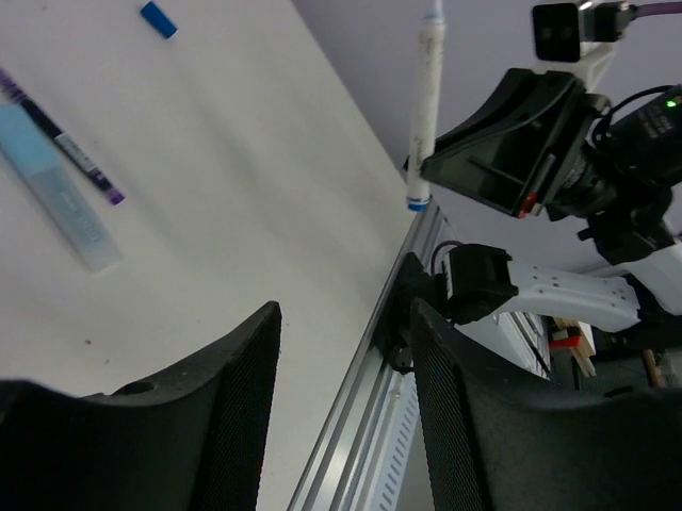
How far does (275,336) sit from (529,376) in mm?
78

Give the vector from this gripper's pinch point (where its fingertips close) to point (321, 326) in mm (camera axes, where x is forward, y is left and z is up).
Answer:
(301, 26, -55)

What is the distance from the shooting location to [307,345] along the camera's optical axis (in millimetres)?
423

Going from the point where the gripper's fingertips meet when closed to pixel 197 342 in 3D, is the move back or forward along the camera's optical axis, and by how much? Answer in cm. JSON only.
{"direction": "forward", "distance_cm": 18.0}

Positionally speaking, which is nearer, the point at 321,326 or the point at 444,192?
the point at 321,326

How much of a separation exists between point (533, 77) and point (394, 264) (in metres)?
0.357

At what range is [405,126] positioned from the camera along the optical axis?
75.9cm

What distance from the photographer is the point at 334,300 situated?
481 millimetres

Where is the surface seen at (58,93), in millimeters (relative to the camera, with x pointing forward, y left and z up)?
(306, 214, 122)

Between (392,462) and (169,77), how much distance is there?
46.3 cm

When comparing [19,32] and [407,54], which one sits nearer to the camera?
[19,32]

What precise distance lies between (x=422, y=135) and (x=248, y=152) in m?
0.247

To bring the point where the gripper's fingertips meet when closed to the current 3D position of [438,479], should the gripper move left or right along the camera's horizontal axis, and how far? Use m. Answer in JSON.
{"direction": "right", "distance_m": 0.024}

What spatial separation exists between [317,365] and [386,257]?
9.18 inches

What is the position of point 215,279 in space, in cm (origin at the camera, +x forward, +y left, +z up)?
(36.3, 11.4, -1.9)

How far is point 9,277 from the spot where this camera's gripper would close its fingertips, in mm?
222

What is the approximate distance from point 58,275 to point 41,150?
0.269 feet

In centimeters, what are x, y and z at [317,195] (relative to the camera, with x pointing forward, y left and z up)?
(52.5, 3.8, 7.8)

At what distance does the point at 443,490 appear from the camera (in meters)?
0.098

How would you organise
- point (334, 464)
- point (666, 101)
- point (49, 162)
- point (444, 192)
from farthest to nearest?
point (444, 192), point (334, 464), point (666, 101), point (49, 162)

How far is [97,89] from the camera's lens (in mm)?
333

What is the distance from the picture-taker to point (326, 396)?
42.0 centimetres

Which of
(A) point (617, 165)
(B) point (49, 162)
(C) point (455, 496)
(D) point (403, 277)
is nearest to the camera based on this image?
(C) point (455, 496)

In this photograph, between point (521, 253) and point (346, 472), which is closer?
point (346, 472)

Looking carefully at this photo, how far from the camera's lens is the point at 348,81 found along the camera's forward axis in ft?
2.445

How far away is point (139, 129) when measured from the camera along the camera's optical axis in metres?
0.351

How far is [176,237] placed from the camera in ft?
1.133
